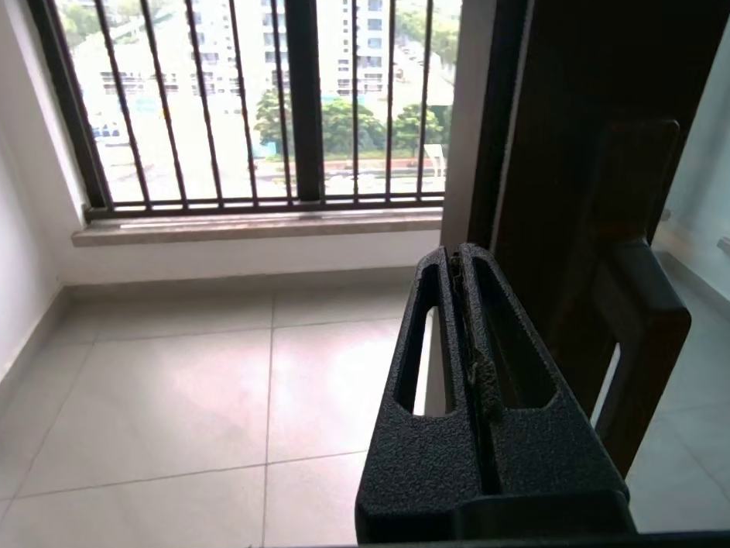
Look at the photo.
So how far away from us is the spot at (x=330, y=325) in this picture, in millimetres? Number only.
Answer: 1752
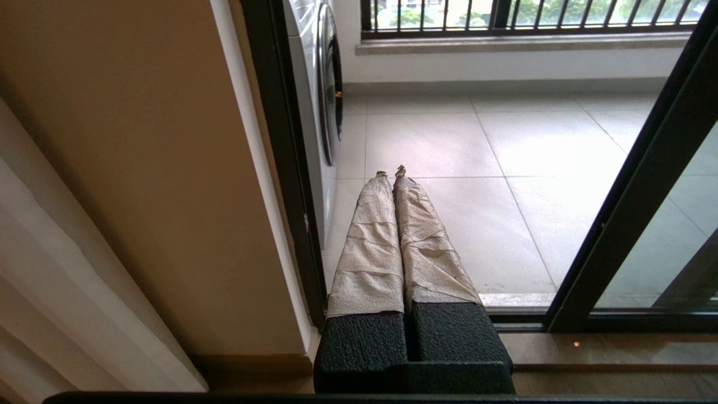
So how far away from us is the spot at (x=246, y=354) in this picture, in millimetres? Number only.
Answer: 778
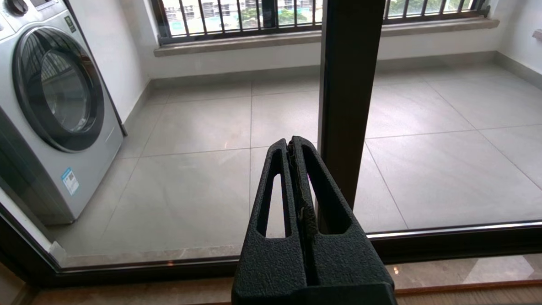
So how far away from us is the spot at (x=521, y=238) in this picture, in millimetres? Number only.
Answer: 1000
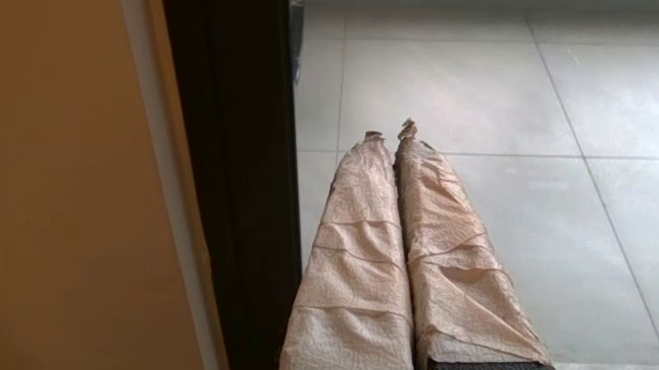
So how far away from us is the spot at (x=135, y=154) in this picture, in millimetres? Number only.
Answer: 488
